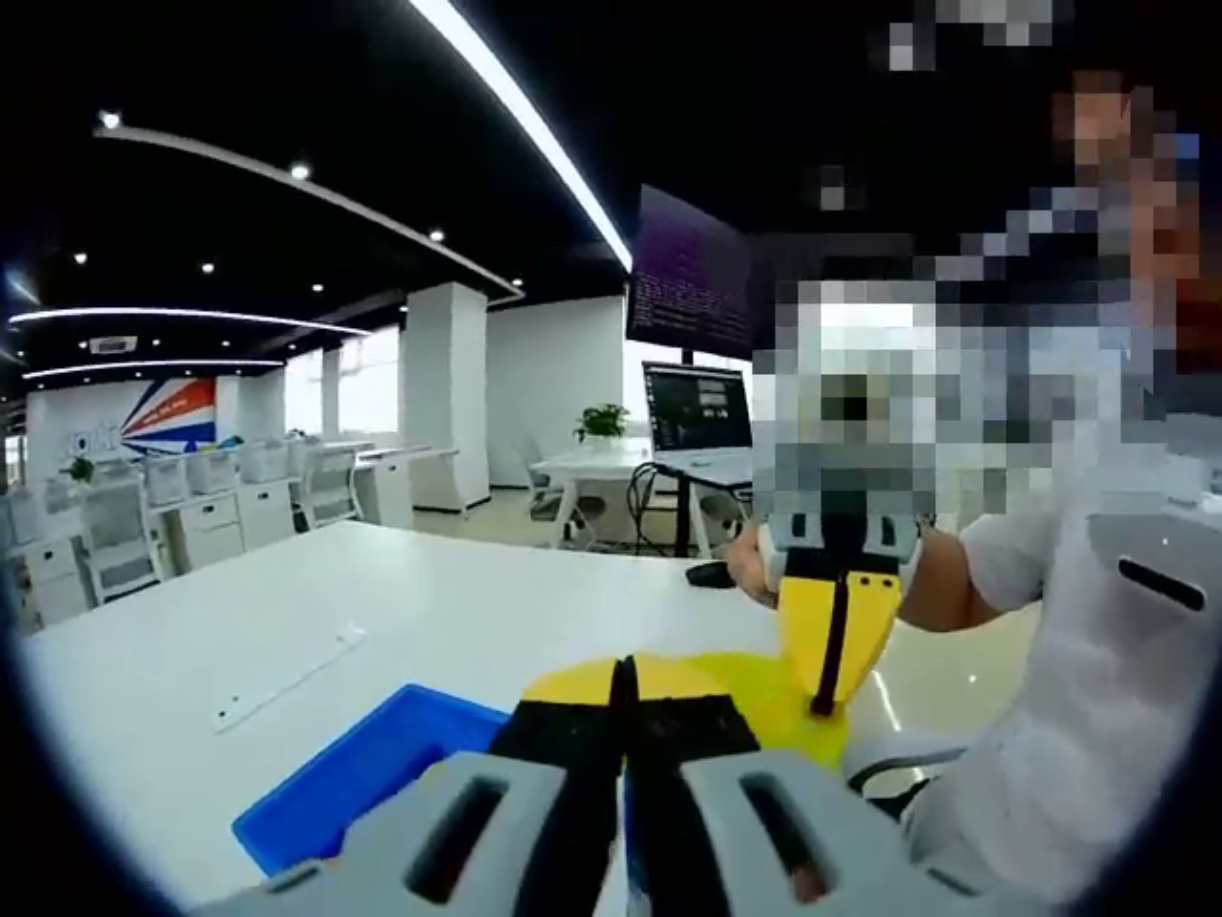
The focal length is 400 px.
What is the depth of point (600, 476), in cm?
209.7
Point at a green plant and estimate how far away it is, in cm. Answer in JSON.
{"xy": [604, 419], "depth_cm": 280.6}
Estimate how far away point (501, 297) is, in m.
4.609
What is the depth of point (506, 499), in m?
4.490
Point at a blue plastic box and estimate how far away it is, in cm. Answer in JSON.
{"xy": [417, 726], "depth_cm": 25.9}
